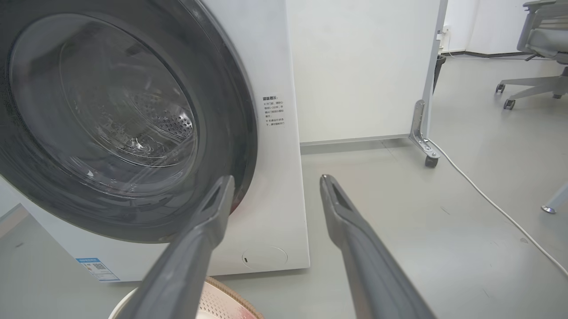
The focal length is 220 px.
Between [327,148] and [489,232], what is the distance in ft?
2.443

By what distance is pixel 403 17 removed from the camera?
30.43 inches

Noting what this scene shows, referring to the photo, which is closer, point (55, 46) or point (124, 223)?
point (55, 46)

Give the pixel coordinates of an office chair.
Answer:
(541,49)

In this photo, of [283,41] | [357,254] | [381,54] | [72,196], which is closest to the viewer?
[357,254]

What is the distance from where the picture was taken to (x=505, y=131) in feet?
3.554

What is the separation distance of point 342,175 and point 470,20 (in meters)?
2.890

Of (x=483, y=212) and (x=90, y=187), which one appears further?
(x=483, y=212)

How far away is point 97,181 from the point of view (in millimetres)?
426

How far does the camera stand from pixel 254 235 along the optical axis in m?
0.493

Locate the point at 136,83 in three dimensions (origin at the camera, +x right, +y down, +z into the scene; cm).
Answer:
(-24.0, -15.2, 35.1)

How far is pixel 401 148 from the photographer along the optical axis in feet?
3.551

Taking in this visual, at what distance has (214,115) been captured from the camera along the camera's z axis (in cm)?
32.8

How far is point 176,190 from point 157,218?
76 mm

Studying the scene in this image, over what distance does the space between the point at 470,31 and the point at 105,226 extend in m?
3.636

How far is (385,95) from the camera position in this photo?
927 mm

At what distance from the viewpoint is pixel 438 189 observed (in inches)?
31.40

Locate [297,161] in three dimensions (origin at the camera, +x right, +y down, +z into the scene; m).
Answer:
(0.024, -0.026, 0.398)
